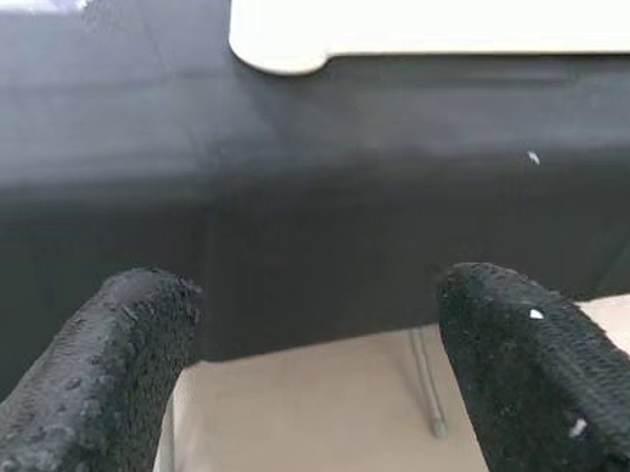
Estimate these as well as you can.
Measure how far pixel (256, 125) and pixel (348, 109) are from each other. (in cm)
4.8 cm.
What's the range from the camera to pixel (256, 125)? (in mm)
258 mm.
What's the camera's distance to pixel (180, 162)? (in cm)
23.5 cm.
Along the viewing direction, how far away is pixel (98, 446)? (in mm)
59 mm.
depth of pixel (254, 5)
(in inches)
11.9 in.
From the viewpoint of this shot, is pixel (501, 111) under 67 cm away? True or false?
True.
